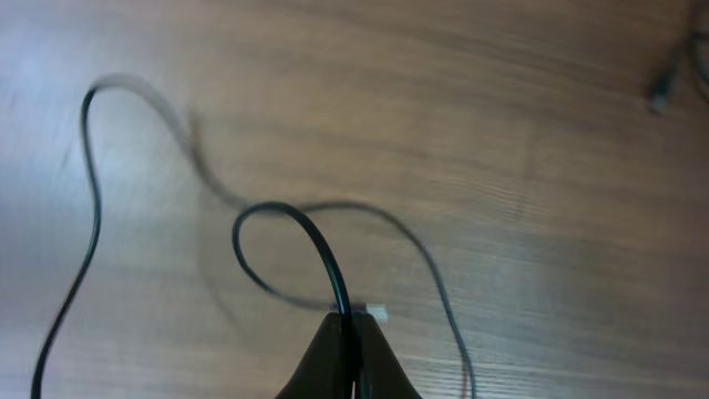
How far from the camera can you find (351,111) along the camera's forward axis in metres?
0.30

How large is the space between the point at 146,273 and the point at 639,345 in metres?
0.44

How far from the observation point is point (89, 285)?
273mm

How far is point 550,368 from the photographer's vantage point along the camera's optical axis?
31.7 centimetres

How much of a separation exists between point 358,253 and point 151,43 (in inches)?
9.35

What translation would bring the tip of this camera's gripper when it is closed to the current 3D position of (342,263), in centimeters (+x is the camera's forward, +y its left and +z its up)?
(20.3, 0.6, -1.9)

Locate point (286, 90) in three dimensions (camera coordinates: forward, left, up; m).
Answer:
(0.297, 0.053, 0.090)

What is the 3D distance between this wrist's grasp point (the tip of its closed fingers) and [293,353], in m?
0.22

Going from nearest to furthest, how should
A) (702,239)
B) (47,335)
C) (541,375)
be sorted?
(47,335) → (541,375) → (702,239)

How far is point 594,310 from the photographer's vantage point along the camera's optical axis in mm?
325

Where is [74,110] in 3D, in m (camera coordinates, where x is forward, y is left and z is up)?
(0.276, 0.214, 0.068)

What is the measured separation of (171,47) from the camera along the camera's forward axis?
0.29 meters

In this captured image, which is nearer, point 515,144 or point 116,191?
point 116,191

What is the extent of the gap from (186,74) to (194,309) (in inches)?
7.38

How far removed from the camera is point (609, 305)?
327 millimetres

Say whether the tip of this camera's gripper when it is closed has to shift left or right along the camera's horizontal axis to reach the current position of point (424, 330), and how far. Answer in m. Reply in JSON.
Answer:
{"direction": "right", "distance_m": 0.063}

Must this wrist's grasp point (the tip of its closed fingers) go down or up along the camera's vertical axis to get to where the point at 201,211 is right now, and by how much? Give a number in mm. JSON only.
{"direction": "up", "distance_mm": 25}

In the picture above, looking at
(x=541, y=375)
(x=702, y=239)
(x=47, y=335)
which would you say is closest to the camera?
(x=47, y=335)

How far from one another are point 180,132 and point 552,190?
1.063 ft

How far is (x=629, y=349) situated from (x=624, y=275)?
0.07m

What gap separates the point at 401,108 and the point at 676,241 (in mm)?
292

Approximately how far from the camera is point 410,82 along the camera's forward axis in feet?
1.02

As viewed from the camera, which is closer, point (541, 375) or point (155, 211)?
point (155, 211)

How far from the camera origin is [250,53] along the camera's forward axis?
11.59 inches

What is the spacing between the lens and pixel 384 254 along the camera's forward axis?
0.992ft

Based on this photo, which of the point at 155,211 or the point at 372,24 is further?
the point at 372,24

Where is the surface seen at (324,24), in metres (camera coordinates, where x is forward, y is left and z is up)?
(0.303, 0.023, 0.147)
